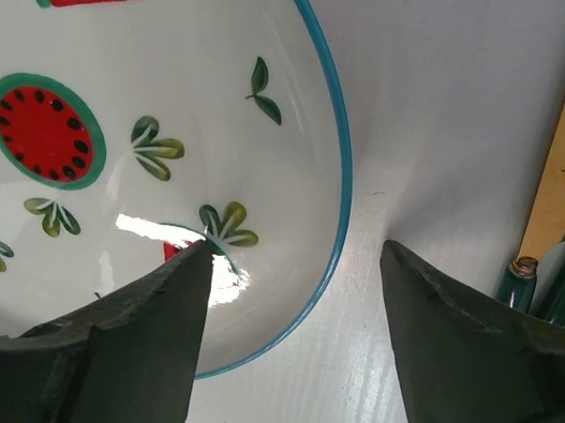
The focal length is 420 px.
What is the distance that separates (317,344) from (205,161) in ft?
0.312

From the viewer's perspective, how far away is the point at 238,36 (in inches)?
4.50

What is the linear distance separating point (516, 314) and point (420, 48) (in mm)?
72

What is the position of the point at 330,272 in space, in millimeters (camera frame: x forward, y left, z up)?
(155, -18, -23)

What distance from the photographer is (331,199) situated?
0.141 m

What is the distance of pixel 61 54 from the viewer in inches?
4.95

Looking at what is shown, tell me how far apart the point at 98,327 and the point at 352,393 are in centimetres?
15.2

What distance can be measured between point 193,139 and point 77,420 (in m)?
0.089

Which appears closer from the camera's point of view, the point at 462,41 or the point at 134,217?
the point at 462,41

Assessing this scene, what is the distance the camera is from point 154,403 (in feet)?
0.301

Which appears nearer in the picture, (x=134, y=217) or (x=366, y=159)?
(x=366, y=159)

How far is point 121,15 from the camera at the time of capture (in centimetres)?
11.6

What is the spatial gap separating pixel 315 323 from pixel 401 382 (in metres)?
0.058

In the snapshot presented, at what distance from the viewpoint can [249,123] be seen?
128 mm

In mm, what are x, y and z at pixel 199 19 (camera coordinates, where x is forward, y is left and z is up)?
(113, 22, 52)

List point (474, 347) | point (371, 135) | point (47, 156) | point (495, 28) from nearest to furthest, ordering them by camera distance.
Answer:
1. point (474, 347)
2. point (495, 28)
3. point (371, 135)
4. point (47, 156)

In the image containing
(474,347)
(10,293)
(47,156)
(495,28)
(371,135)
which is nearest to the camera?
(474,347)

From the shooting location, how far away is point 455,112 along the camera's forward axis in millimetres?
118

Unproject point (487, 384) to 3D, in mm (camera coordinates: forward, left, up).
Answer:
(67, -33, -28)

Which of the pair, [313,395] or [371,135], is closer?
[371,135]

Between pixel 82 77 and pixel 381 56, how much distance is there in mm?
90

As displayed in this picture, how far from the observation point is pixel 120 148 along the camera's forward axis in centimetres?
14.0

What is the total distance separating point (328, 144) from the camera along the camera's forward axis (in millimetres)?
131
